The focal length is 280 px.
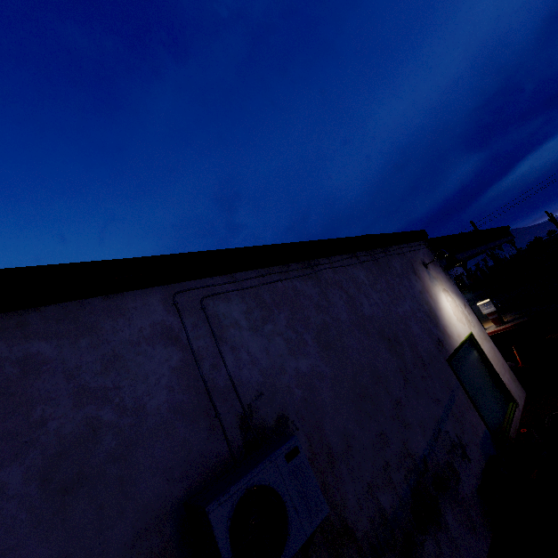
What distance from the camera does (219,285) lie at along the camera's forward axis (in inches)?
113

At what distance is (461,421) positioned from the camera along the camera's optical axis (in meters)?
4.26

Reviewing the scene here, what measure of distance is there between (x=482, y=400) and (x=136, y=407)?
5715 millimetres

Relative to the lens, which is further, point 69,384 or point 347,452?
point 347,452

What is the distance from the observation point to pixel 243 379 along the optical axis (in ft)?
8.36

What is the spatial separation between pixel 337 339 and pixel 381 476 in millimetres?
1458

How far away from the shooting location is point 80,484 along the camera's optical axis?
64.9 inches

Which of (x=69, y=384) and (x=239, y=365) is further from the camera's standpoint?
(x=239, y=365)

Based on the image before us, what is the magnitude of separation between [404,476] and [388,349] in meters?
1.51

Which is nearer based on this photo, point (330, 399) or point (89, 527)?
point (89, 527)

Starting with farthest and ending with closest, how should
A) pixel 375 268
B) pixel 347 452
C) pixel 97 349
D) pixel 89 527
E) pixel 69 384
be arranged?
pixel 375 268
pixel 347 452
pixel 97 349
pixel 69 384
pixel 89 527

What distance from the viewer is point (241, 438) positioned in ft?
7.54

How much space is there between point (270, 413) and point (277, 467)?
63cm

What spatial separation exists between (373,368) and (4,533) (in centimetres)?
343

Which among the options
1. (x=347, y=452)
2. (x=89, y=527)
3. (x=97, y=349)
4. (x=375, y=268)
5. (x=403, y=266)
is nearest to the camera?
(x=89, y=527)

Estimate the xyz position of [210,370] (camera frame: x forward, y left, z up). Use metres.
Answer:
(2.41, 0.58, -0.79)

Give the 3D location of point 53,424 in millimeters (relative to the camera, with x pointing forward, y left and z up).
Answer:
(1704, 1356, -878)

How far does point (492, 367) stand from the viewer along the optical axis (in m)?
5.84

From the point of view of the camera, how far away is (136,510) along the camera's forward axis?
173 centimetres

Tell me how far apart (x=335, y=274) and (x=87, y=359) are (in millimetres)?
3151

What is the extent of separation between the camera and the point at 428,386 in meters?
4.19

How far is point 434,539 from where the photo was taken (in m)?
2.94

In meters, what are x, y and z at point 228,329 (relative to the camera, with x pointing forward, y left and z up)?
(2.70, 0.48, -0.49)
